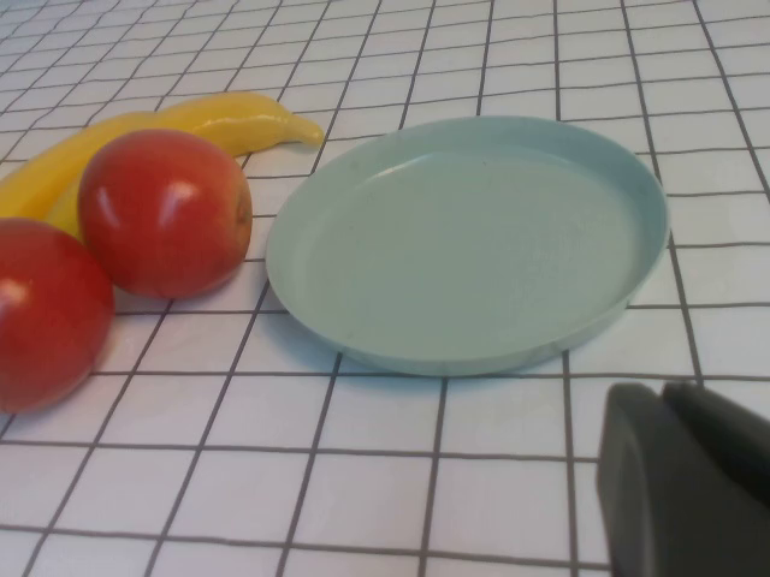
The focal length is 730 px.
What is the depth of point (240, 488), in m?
0.285
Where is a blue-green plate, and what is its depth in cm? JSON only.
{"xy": [471, 241], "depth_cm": 36.9}
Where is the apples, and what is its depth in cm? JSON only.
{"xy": [42, 311], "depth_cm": 29.4}
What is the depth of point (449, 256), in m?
0.362
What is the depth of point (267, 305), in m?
0.364
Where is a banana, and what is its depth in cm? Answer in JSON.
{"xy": [241, 117], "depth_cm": 45.0}
